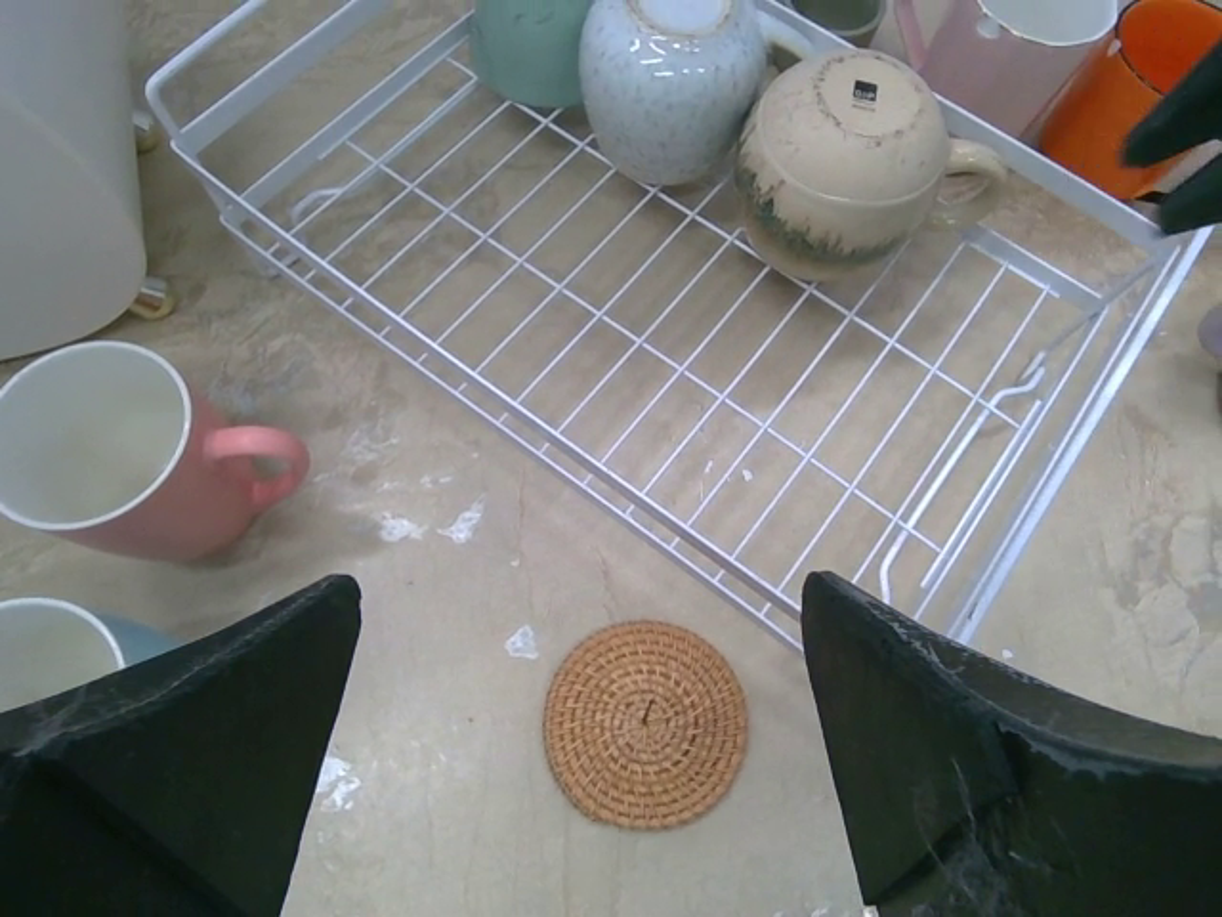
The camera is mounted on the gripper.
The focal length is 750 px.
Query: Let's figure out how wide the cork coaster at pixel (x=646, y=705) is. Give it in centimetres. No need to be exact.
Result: 10 cm
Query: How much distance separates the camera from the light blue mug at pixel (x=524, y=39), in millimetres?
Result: 404 mm
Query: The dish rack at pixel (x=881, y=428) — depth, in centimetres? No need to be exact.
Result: 43 cm
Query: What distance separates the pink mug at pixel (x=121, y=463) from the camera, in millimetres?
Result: 356 mm
